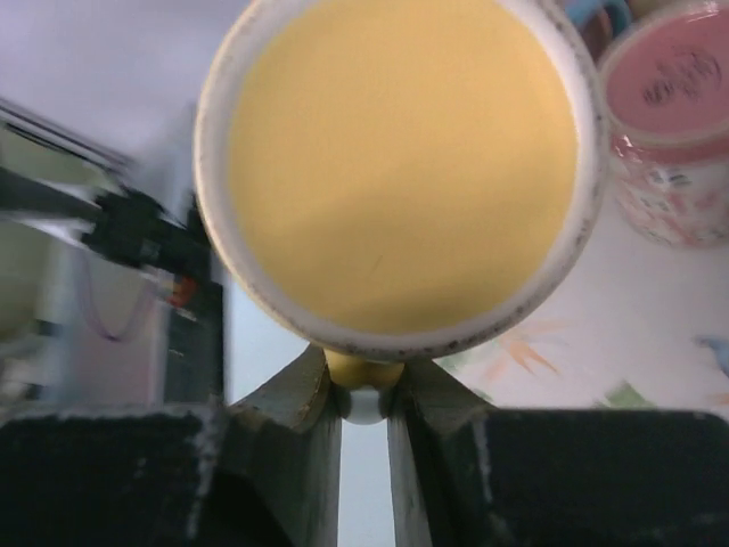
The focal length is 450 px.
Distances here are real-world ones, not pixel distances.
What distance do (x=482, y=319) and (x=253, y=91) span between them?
0.183 feet

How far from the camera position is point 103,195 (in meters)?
0.51

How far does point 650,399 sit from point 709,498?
0.29 meters

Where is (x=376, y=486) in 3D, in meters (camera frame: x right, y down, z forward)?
(0.006, 0.174, 0.368)

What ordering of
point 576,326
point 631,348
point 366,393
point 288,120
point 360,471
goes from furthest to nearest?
point 360,471 > point 576,326 > point 631,348 > point 366,393 > point 288,120

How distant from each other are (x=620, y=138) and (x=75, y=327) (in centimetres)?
91.1

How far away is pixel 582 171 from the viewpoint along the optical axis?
7.9cm

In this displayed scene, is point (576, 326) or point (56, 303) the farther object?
point (56, 303)

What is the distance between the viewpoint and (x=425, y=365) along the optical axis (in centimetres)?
10.0

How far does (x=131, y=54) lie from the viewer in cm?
66.9

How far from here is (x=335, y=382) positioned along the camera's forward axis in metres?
0.10

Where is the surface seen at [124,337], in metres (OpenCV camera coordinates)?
(-0.379, 0.096, 0.685)

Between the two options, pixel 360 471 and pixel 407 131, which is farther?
pixel 360 471

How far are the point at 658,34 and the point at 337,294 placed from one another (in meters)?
0.22

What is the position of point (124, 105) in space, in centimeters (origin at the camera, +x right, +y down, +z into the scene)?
(-42.1, -29.3, 75.7)

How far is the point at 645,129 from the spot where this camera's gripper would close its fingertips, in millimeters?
157

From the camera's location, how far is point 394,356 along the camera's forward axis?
8.1 centimetres

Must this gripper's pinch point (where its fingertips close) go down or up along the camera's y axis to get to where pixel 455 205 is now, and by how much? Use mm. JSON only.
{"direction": "up", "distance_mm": 29}

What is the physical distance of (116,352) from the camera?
27.22 inches

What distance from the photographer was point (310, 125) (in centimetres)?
7.6

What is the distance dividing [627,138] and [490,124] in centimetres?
16.3

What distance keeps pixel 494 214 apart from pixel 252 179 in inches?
1.68

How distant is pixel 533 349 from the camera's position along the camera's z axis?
0.32 metres

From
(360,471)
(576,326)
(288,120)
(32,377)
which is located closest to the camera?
(288,120)

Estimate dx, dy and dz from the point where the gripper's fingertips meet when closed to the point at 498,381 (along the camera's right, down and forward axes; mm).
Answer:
(96, 61, 178)

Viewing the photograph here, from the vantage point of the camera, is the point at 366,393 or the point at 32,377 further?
the point at 32,377

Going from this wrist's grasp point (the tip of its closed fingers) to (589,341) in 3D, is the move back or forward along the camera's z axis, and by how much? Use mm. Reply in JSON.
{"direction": "forward", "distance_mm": 148}
